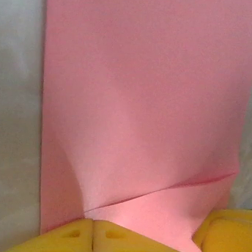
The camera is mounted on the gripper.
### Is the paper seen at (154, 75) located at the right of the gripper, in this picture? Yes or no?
yes

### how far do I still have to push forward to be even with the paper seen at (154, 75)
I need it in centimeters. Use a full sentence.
The along-axis distance from the fingertips to the paper seen at (154, 75) works out to 2.0 centimetres.

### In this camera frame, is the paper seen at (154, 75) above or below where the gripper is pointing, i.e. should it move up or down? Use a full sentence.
From the wrist cam's viewpoint, getting the tool on the paper seen at (154, 75) means going up.

